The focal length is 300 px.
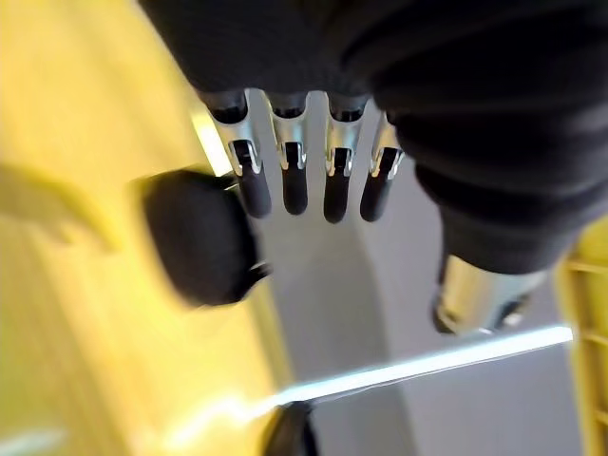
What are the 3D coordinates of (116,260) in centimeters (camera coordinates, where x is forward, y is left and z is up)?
(21.9, 14.6, -1.4)

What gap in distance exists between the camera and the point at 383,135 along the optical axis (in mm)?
149

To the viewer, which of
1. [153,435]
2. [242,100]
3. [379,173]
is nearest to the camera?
[242,100]

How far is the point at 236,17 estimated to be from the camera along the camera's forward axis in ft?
0.21

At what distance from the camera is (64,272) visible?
18.5 centimetres

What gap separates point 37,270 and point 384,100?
21.6 cm

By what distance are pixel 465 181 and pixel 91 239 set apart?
0.24 meters

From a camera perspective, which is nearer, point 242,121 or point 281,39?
point 281,39

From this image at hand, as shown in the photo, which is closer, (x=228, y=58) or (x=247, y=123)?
(x=228, y=58)

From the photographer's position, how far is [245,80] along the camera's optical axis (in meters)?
0.08

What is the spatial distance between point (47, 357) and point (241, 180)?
15.3 cm

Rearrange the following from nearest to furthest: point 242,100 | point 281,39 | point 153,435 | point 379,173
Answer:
1. point 281,39
2. point 242,100
3. point 379,173
4. point 153,435

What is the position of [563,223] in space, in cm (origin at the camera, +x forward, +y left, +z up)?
(6.4, -5.5, 0.4)

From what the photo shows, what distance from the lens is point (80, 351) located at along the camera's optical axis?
0.18 metres

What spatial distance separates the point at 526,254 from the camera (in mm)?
71

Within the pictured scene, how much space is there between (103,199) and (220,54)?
0.20 meters

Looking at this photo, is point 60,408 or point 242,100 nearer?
point 242,100

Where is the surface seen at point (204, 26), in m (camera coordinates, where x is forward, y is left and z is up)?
(0.067, 0.024, 0.049)

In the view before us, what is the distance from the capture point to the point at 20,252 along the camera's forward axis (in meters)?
0.17

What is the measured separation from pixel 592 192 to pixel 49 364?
0.25 meters

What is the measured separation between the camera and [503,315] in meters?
0.10

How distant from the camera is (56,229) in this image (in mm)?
188
